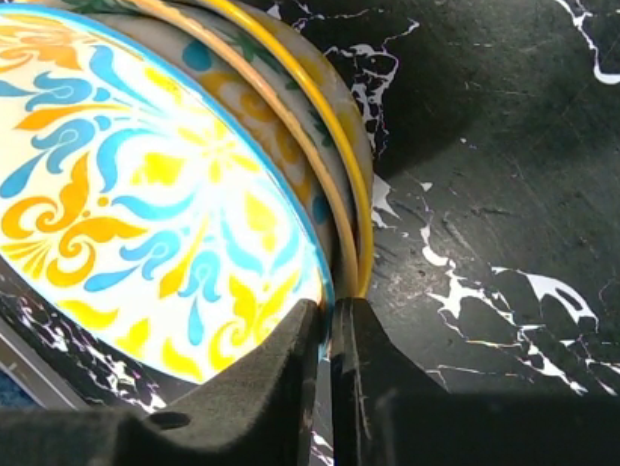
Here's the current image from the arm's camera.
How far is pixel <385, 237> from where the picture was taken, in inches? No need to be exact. Depth: 9 in.
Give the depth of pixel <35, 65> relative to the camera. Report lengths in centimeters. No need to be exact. Estimated at 16 cm.
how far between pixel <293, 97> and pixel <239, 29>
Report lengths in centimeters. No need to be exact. Around 2 cm.
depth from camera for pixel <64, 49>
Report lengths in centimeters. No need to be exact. Depth: 16 cm.
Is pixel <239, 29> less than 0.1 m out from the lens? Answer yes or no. No.
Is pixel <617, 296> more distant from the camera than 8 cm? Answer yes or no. Yes.
